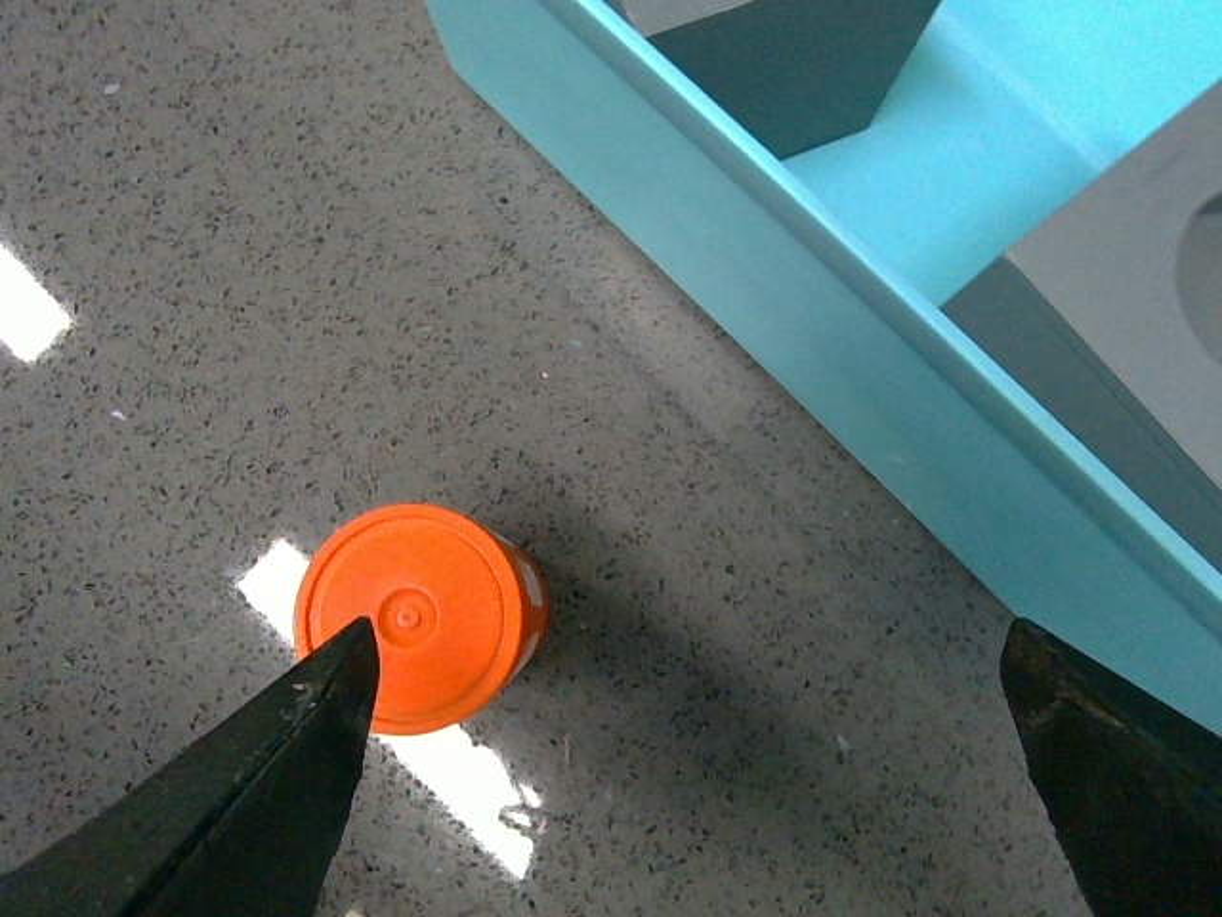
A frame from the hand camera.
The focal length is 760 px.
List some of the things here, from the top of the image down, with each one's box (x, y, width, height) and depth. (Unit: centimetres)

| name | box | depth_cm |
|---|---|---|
| light blue tray | [428, 0, 794, 734] | 14.8 |
| gray box | [609, 0, 329, 157] | 20.4 |
| gray box | [945, 84, 277, 483] | 15.8 |
| orange cylinder | [294, 504, 256, 232] | 14.8 |

